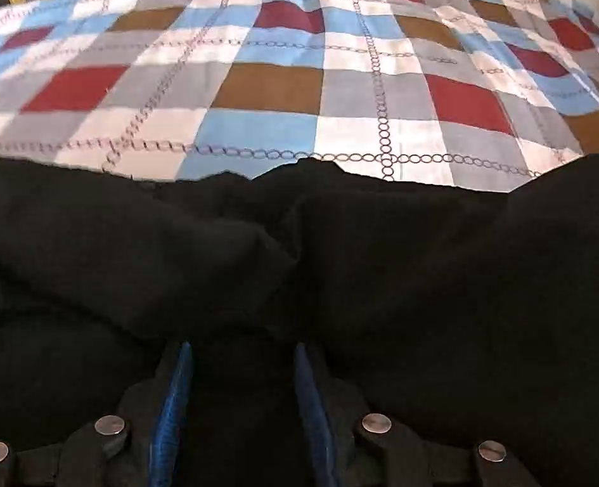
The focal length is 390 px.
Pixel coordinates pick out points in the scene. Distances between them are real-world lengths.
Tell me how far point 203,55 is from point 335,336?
0.877 ft

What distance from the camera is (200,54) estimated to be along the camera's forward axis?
0.956ft

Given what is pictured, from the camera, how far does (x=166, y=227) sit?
0.392 ft

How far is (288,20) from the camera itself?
34.6 cm

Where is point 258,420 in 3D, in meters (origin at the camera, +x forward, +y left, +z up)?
(0.108, 0.011, -0.053)

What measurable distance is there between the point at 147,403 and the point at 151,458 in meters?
0.018

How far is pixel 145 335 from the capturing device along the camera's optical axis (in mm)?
114

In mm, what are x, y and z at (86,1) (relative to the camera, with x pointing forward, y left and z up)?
(371, 255, 313)

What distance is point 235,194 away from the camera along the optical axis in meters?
0.146

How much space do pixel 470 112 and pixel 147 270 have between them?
0.875 ft

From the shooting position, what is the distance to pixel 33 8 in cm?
36.2

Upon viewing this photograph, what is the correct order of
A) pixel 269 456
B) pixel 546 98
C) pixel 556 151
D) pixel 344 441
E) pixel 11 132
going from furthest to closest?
pixel 546 98
pixel 556 151
pixel 11 132
pixel 269 456
pixel 344 441

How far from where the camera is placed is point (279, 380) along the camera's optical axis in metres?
0.117

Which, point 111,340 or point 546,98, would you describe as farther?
point 546,98

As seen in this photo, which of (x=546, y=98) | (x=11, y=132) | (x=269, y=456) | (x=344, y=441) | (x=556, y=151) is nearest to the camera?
(x=344, y=441)

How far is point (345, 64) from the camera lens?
0.297 metres

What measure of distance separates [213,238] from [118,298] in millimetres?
36

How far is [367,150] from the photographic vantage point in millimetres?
231

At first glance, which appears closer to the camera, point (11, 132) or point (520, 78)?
point (11, 132)

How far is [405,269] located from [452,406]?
4.5 centimetres

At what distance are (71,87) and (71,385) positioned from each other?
25.8cm

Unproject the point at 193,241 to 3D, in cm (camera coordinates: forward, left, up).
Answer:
(11.8, 3.3, 0.1)

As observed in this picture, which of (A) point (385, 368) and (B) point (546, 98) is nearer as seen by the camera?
(A) point (385, 368)
